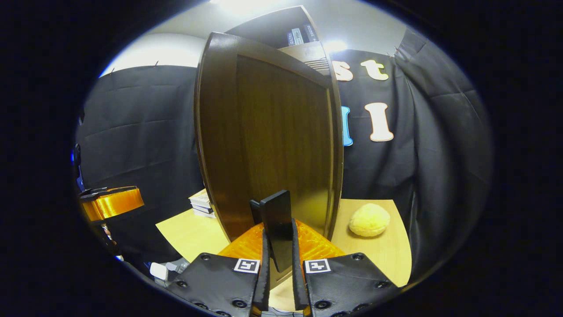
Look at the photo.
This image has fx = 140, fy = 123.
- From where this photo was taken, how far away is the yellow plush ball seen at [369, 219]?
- around 42.7 centimetres
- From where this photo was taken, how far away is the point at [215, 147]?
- around 11.1 centimetres
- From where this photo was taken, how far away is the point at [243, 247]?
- around 8.7 centimetres
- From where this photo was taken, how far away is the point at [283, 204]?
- around 11.9 centimetres
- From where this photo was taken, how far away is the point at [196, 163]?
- around 118.5 centimetres
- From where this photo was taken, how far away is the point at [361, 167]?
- around 88.9 centimetres
